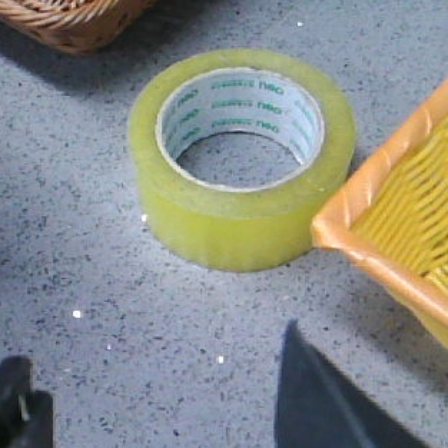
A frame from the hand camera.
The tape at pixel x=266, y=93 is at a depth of 14.8 inches.
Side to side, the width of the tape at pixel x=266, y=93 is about 4.0 inches.
